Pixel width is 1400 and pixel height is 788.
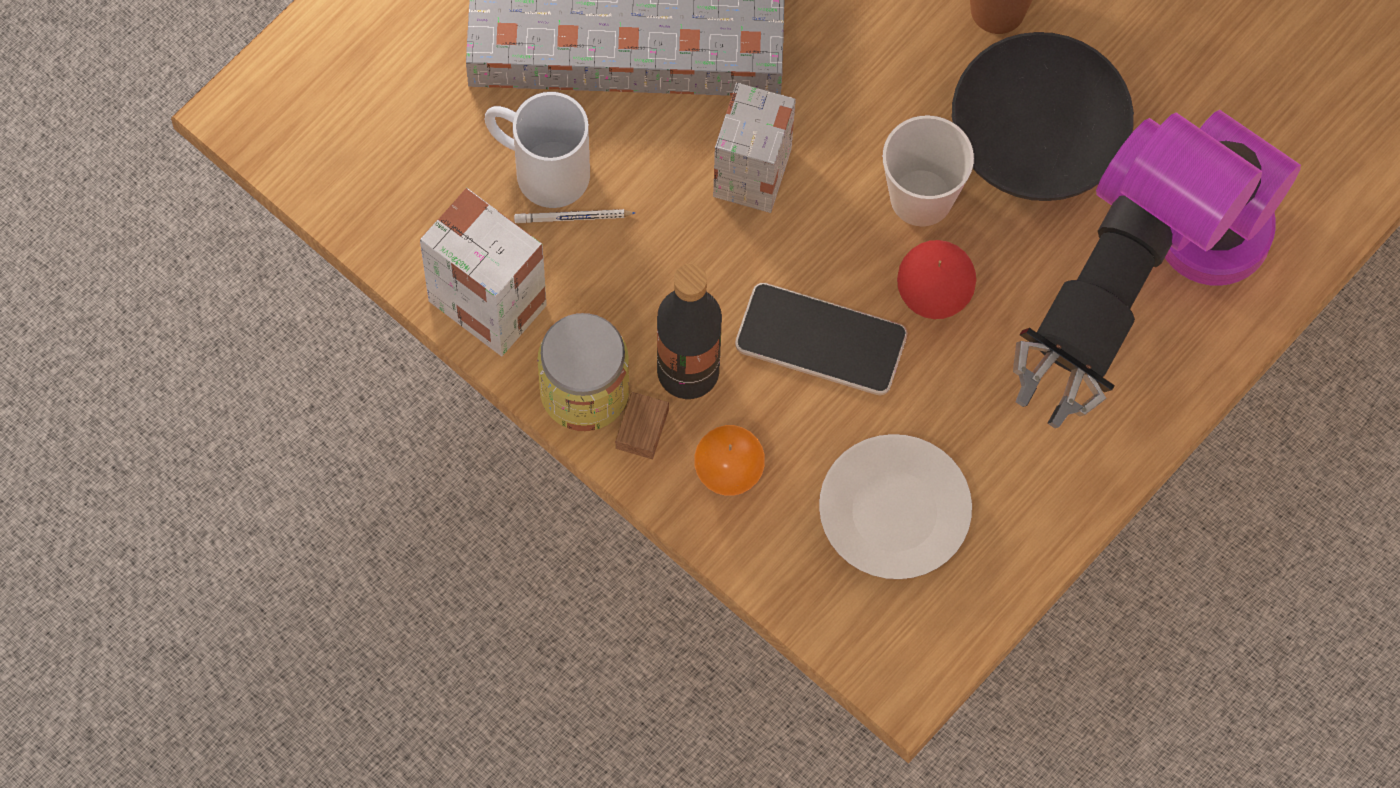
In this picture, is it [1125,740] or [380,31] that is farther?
[1125,740]

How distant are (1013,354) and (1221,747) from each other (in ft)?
2.353

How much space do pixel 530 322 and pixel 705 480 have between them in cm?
24.2

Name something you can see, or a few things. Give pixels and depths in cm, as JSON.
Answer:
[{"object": "jar", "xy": [583, 372], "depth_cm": 360.8}, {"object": "block", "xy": [642, 425], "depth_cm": 367.9}]

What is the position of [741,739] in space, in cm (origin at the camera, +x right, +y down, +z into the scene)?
(4.5, 37.7, 424.3)

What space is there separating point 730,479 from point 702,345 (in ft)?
0.444

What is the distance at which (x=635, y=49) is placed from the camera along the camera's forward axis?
3780mm

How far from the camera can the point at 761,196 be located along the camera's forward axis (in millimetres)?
3751

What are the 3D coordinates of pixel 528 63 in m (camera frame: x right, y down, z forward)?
(-0.166, -0.321, 3.774)

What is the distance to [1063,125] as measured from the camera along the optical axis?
3.814m

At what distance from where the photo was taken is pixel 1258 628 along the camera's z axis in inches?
169.05

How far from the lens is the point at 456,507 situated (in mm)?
4332

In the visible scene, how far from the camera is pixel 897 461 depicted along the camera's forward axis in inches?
145.07

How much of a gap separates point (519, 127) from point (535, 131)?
51mm

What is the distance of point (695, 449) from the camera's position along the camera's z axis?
369.6 cm

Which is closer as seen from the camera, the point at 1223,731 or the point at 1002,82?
the point at 1002,82

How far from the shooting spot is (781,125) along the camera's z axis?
368.5 cm
